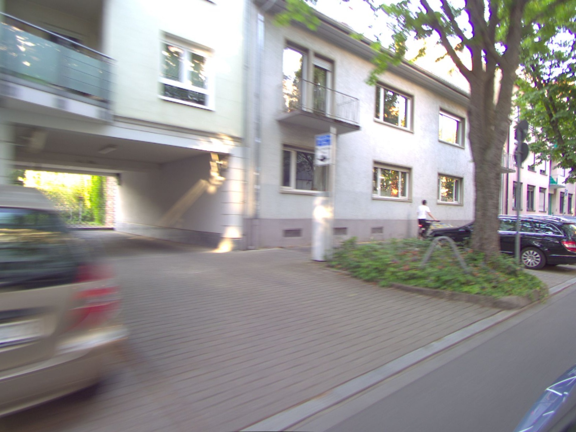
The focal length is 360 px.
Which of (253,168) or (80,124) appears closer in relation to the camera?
(80,124)

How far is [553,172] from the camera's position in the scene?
31.6 m

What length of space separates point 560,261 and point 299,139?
26.5ft

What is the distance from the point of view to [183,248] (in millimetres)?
10070

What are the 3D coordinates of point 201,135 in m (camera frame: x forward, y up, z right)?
(9.38, 2.07, -2.31)

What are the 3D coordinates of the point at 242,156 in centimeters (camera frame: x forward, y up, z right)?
(1025, 164, -134)

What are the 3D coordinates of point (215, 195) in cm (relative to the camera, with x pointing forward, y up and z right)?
(1078, 61, -220)

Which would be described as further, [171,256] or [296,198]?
[296,198]

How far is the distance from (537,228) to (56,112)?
493 inches

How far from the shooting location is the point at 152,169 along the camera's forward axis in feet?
46.1

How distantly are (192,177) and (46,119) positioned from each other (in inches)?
204

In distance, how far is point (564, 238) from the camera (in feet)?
32.5

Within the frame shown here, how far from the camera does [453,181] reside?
74.7 ft

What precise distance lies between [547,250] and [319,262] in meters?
6.62

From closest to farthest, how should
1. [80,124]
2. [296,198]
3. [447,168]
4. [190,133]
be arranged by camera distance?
[80,124] → [190,133] → [296,198] → [447,168]

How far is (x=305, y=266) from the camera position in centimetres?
802

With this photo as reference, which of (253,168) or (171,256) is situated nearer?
(171,256)

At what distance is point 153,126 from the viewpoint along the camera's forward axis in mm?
8500

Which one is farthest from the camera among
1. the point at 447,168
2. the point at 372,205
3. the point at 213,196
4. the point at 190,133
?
the point at 447,168

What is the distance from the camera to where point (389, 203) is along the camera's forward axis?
15.4 meters

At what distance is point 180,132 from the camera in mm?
8953

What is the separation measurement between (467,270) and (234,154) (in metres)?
6.45

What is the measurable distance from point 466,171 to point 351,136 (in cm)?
1009
